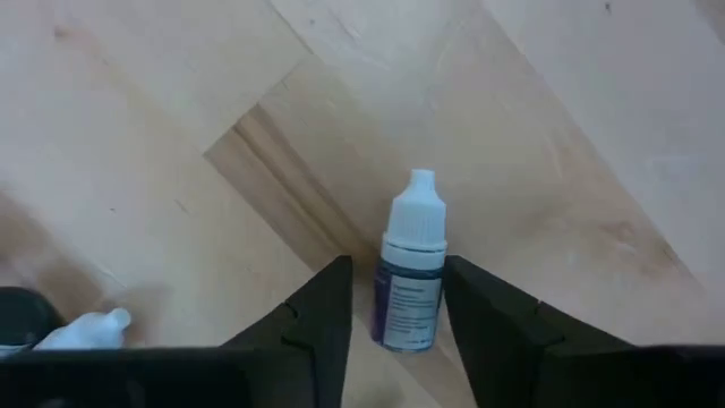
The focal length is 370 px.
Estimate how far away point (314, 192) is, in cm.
10.8
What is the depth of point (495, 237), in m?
0.110
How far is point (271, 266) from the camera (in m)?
0.112
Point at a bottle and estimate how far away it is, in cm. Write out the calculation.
Pixel: (409, 272)
Edges: (399, 350), (422, 170)
Size in pixels = √((422 - 399)² + (350 - 170)²) = 181 px
True size ≈ 5.0 cm
Distance = focal length · true size / size in pixels = 370 · 5.0 / 181 = 10.2 cm
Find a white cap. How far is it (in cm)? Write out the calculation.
Pixel: (416, 222)
Edges: (391, 210), (445, 210)
Size in pixels = 445 - 391 = 54 px
True size ≈ 1.5 cm
Distance = focal length · true size / size in pixels = 370 · 1.5 / 54 = 10.3 cm
